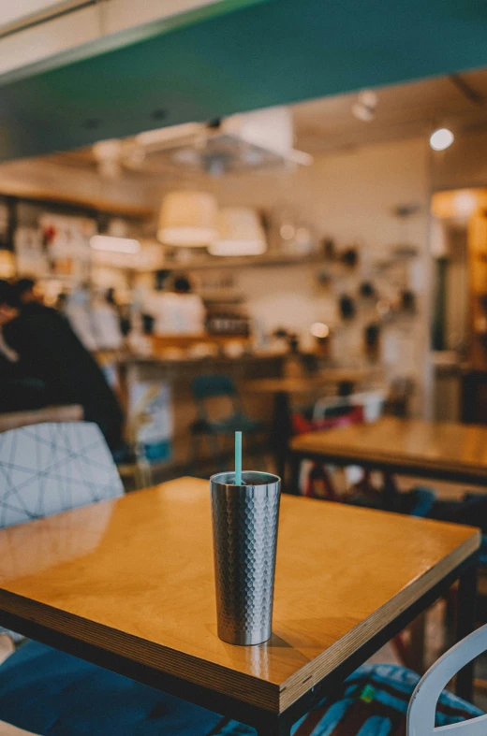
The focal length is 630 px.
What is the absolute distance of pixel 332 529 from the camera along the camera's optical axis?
4.33 feet

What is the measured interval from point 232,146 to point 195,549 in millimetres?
4660

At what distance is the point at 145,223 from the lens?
9828 millimetres

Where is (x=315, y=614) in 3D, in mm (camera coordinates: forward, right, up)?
(893, 102, -352)

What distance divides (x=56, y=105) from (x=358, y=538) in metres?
2.95

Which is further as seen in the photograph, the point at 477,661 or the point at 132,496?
the point at 477,661

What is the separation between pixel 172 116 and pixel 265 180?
496 cm

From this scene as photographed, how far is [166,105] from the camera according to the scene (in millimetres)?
3348

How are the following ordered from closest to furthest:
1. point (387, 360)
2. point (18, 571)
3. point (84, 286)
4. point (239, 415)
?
point (18, 571) < point (239, 415) < point (387, 360) < point (84, 286)

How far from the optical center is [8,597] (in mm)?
985

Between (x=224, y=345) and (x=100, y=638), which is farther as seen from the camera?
(x=224, y=345)

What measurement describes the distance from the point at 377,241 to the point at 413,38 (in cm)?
496

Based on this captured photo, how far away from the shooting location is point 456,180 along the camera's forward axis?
661cm

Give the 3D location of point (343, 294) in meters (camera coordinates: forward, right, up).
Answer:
(7.63, 1.21, 0.90)

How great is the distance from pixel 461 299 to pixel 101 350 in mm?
4920

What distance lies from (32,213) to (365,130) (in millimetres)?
4265

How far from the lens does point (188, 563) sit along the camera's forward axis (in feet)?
3.63

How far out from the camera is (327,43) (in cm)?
252

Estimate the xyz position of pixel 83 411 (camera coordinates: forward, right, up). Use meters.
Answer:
(3.22, -0.82, -0.22)

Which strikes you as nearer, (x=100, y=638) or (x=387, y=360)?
(x=100, y=638)

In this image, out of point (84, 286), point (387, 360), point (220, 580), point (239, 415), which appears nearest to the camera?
point (220, 580)

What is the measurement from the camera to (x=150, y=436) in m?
5.57

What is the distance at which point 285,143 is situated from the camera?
581 cm
